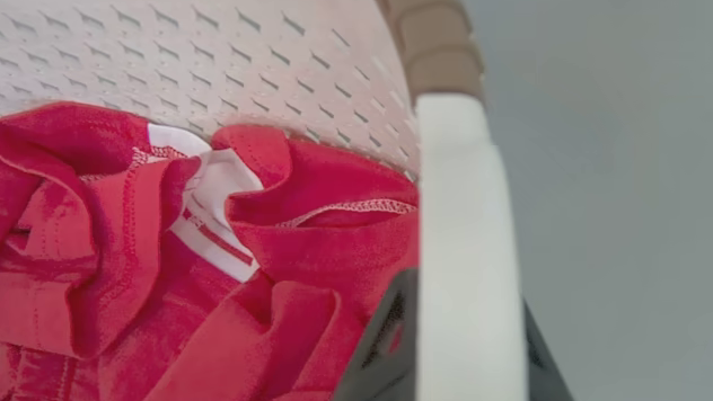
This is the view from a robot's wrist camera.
What distance separates the point at column 257, row 62 from the camera? [cm] A rough figure will do. Leave out the unit.
Answer:
16
What's the range from the camera to the point at column 169, row 118? [cm] A rough figure will do. Leave out the unit.
Answer:
19
For this image, determine the depth of the point at column 261, row 103. [cm] A rough figure will do. Leave out the unit.
Answer:
17
How far does the camera sit from the point at column 231, row 60? [cm] A rough figure will do. Leave out the unit.
Answer:
17
How far away from the viewer does the point at column 36, row 128 sit? [cm] A rough figure will do. Leave out the unit.
Answer:
19
What's the camera's distance to the point at column 174, row 187? [cm] A rough figure will do. Leave out the unit.
Answer:
18
What's the straight distance from the point at column 231, row 60 over to the point at column 184, row 274? [cm] A rough figure will do. Leave out the unit.
Answer:
7
Are the camera and the point at column 184, row 274 separated by more than 29 centimeters? True or false?
Answer:
false
